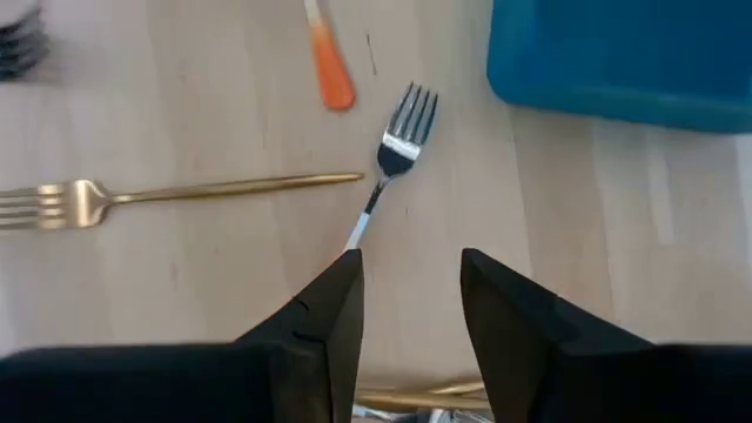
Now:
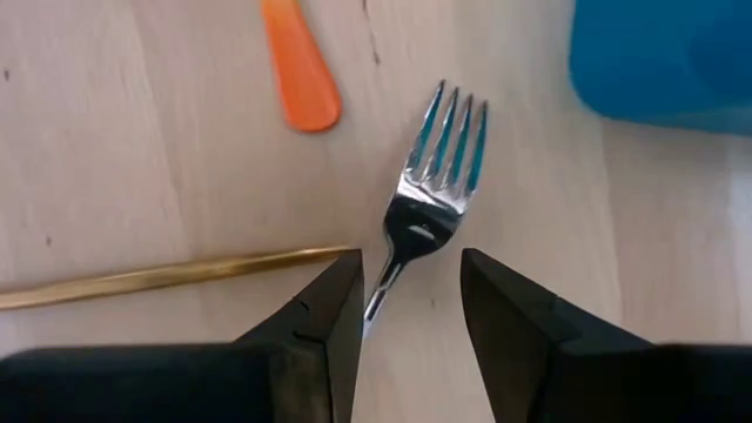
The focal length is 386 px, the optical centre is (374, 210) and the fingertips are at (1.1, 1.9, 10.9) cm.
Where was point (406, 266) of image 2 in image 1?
[388, 186]
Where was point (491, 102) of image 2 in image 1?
[441, 95]
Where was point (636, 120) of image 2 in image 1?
[527, 106]
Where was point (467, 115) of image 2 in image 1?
[425, 101]
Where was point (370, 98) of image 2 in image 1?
[370, 92]
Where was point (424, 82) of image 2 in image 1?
[402, 85]
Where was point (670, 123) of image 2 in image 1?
[548, 108]
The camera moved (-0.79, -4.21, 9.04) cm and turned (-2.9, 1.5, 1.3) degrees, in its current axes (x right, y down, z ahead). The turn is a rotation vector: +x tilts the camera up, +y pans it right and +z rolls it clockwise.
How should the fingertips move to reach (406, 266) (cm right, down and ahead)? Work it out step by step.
Match in image 1: (388, 186)
Lens distortion: small
Corrected for the turn = (388, 186) rotated by (2.9, -1.5, -1.3) degrees = (377, 166)
Parallax in y = 166 - 266 = -100 px
Pixels from centre = 166 - 210 = -44 px
Depth = (focal length · move down - pixels from centre · move ahead) / parallax = (386 · (-4.21) - (-44) · 9.04) / (-100) = (-1625.06 - (-397.76)) / (-100) = -1227.3 / (-100) = 12.3 cm
Right of the camera = (x - centre x) · depth / focal length = (406 - 374) · 12.3 / 386 = 1.0 cm
Down from the camera = (y - centre y) · depth / focal length = (266 - 210) · 12.3 / 386 = 1.8 cm
Offset = (right, down, depth) - fingertips = (1.0, 1.8, 12.3) - (1.1, 1.9, 10.9) = (-0.1, -0.1, 1.4) cm
Would the fingertips close on that exact spot? maybe
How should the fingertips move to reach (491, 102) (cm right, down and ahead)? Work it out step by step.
Match in image 1: (441, 95)
Lens distortion: small
Corrected for the turn = (441, 95) rotated by (2.9, -1.5, -1.3) degrees = (429, 73)
Parallax in x = 429 - 491 = -62 px
Pixels from centre = 429 - 374 = 55 px
Depth = (focal length · move right - pixels from centre · move ahead) / parallax = (386 · (-0.79) - 55 · 9.04) / (-62) = (-304.94 - 497.2) / (-62) = -802.14 / (-62) = 12.9 cm
Right of the camera = (x - centre x) · depth / focal length = (491 - 374) · 12.9 / 386 = 3.9 cm
Down from the camera = (y - centre y) · depth / focal length = (102 - 210) · 12.9 / 386 = -3.6 cm
Offset = (right, down, depth) - fingertips = (3.9, -3.6, 12.9) - (1.1, 1.9, 10.9) = (2.8, -5.5, 2.0) cm
Would the fingertips close on that exact spot? no
